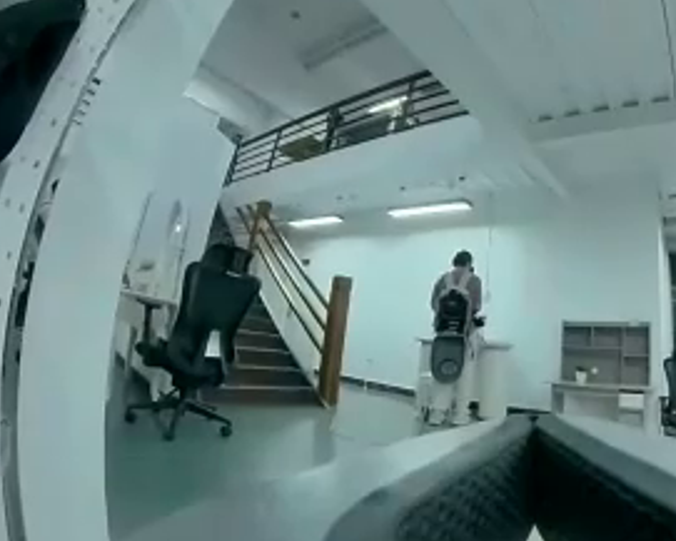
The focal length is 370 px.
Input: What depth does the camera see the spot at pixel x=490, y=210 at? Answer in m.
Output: Approximately 4.27 m.
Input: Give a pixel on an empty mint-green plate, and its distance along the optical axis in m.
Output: I'd need a view that shows the empty mint-green plate, and this one doesn't.
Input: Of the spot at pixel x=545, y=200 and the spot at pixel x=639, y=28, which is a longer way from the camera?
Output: Probably the spot at pixel x=545, y=200.
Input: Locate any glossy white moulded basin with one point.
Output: No glossy white moulded basin in view, so I can't say.
